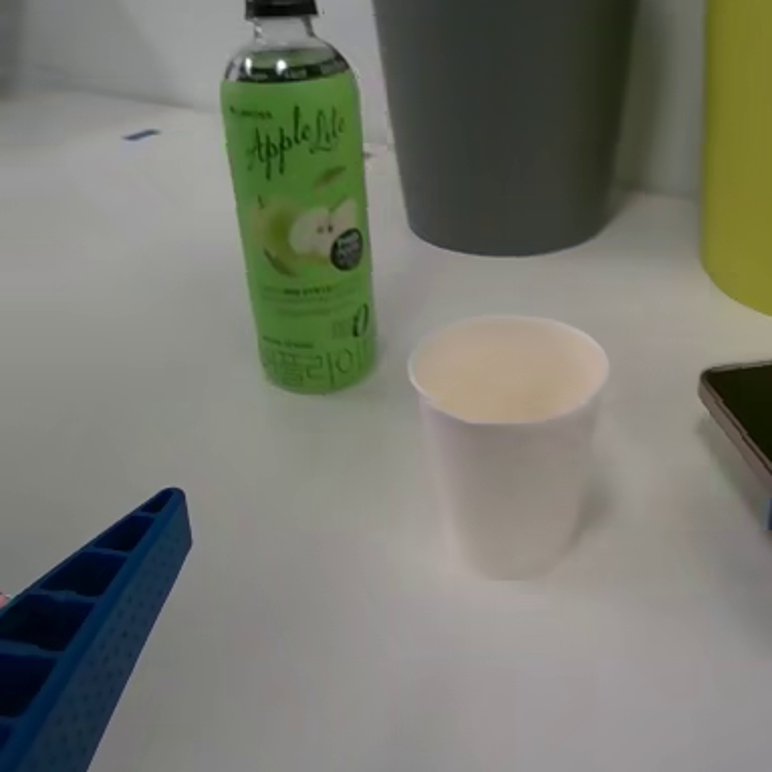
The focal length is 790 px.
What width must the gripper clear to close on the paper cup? That'd be about 5.6 cm.
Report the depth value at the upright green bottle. I'd say 36.3 cm.
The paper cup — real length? Somewhere around 9.3 cm.
